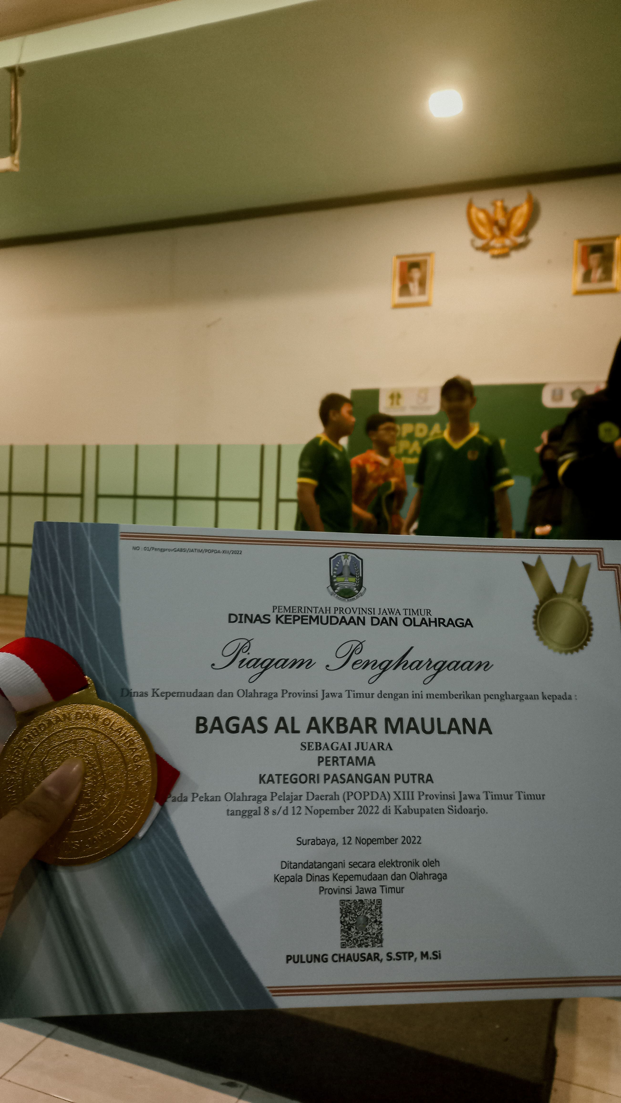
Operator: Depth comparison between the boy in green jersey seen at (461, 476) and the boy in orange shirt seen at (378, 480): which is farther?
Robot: The boy in orange shirt.
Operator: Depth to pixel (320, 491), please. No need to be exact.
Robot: Approx. 11ft.
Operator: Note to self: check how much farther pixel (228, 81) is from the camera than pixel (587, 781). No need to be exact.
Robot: Approx. 7ft.
